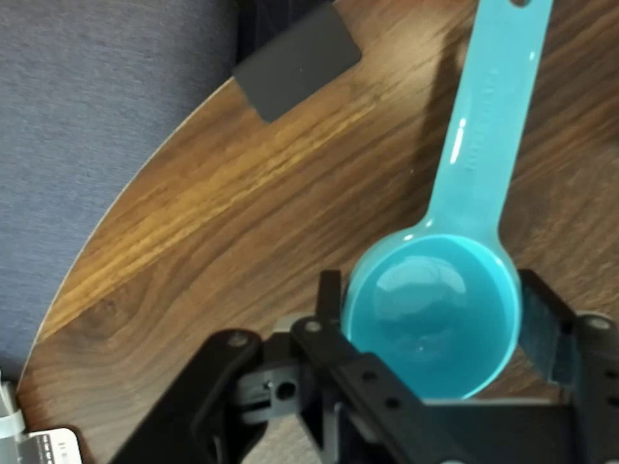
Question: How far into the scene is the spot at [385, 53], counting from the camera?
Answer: Estimated at 19.8 cm.

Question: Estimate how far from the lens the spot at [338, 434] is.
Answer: Its depth is about 10.0 cm.

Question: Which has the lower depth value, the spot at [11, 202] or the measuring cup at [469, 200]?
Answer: The measuring cup at [469, 200] sits closer.

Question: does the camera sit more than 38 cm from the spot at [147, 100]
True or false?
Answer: true

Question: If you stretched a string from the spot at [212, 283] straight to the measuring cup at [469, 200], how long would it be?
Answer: Roughly 13.1 cm.

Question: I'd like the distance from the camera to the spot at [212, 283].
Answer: I'd say 23.3 cm.

